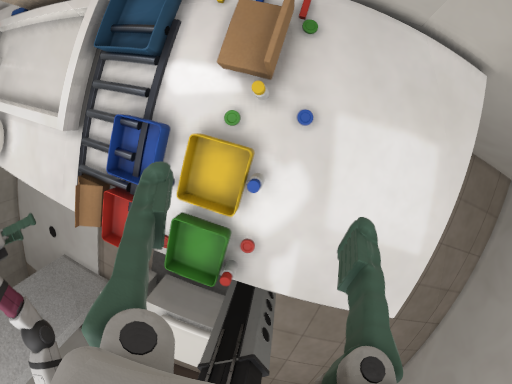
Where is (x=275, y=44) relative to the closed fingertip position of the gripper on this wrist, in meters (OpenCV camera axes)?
(0.024, -0.218, 0.165)

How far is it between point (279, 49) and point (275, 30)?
5.7cm

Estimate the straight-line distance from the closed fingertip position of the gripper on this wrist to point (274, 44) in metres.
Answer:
0.27

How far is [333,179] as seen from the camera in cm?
45.8

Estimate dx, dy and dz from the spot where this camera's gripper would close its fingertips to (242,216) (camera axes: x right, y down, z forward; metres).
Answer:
(-0.031, 0.039, 0.361)

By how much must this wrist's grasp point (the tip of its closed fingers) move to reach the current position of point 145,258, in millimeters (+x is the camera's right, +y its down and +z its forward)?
(-40, 11, -62)

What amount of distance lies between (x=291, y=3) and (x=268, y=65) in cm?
11.5

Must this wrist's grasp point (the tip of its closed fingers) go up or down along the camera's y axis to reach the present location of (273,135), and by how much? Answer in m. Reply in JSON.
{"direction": "up", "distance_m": 0.117}

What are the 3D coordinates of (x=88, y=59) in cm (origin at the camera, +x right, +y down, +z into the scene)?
(-39.1, -30.9, 42.0)

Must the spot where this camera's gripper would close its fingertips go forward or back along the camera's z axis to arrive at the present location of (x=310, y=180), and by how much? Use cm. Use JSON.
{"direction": "forward", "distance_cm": 32.9}

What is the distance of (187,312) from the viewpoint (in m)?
1.29

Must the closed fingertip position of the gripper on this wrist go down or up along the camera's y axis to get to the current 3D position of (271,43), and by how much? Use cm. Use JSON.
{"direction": "up", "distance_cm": 21.9}

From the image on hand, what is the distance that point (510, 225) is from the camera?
3.461ft

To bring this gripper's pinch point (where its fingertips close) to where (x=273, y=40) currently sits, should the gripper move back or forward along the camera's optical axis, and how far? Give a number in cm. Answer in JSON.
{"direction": "forward", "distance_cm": 16.4}

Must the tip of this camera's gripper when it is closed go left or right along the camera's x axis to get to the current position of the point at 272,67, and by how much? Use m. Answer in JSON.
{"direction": "right", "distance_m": 0.022}

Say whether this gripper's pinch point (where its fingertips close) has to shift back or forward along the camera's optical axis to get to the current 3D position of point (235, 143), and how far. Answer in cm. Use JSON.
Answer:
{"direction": "forward", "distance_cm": 31.9}

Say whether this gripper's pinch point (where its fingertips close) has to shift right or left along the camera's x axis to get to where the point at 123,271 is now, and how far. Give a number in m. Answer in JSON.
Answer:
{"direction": "left", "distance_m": 0.043}

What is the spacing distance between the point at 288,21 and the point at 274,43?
87mm

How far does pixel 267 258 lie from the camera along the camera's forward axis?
513 mm

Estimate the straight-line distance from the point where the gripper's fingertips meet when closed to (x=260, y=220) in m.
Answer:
0.36
